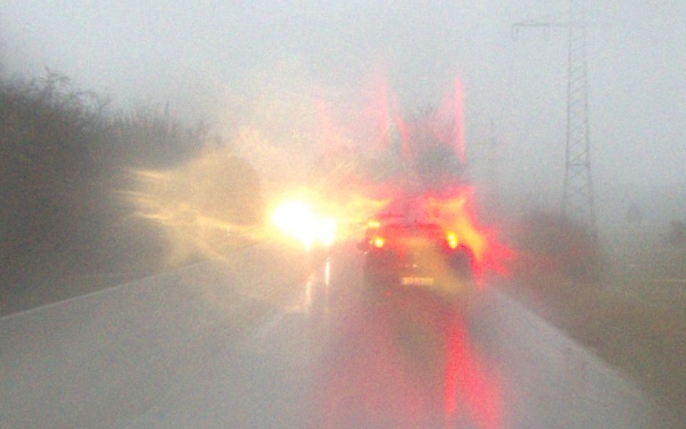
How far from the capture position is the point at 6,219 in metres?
38.5

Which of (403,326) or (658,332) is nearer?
(658,332)

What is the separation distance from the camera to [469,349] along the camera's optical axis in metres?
20.6

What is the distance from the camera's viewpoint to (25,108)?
44.4 m

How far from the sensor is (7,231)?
38584 millimetres

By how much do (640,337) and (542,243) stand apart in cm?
3197

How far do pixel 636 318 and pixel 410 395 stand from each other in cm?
366

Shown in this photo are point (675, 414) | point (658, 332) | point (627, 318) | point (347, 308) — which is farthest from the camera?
point (347, 308)

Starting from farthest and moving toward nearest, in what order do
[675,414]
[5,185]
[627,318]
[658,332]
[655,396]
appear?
[5,185], [627,318], [658,332], [655,396], [675,414]

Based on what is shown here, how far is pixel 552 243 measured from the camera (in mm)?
47797

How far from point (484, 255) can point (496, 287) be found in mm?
510

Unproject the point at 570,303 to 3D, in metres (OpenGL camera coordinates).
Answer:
(3.59, -1.35, -21.62)

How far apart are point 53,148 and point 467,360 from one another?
27.2 meters

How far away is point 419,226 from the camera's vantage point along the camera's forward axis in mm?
21019

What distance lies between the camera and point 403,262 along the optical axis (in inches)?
813

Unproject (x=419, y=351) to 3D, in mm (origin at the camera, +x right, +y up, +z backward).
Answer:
(1162, -1962, -20621)

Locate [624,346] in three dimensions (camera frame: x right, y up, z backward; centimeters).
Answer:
(314, -141, -1521)

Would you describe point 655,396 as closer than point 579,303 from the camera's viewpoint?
Yes

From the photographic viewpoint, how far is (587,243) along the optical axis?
47.4 meters

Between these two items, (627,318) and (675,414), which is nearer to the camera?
(675,414)

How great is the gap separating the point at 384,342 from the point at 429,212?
2005 mm

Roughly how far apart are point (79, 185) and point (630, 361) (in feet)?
107

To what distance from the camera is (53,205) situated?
1777 inches
